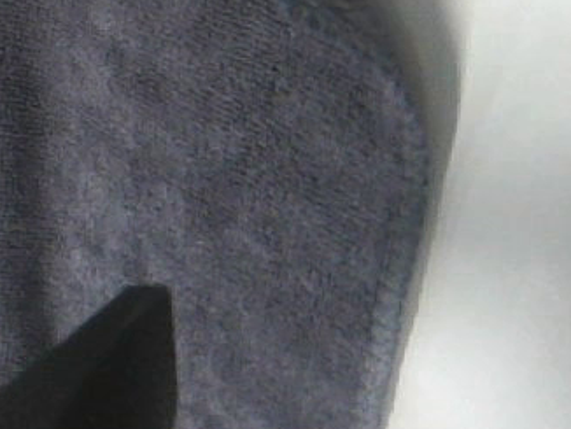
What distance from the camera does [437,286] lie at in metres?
0.156

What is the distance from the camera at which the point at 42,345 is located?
0.797ft

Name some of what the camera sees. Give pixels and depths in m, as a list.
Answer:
- towel (95, 114): 0.206 m

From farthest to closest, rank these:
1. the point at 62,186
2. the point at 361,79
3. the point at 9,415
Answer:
1. the point at 62,186
2. the point at 361,79
3. the point at 9,415

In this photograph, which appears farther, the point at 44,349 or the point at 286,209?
the point at 44,349

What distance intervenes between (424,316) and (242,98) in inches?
2.15

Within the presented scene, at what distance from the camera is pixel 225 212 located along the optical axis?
18.5cm

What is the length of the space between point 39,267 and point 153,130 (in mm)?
62

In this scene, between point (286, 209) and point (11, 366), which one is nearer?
point (286, 209)

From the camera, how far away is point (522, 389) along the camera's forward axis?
0.149m

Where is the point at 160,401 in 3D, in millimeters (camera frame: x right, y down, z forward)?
(-16, 23, 118)

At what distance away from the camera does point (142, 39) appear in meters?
0.187

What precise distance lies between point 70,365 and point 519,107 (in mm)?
76

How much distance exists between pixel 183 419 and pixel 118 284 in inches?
1.36

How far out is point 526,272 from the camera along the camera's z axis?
0.142 m

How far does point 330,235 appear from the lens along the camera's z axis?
0.167 meters

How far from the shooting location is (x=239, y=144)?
6.96 inches

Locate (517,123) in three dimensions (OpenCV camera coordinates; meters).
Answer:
(0.037, -0.014, 0.135)
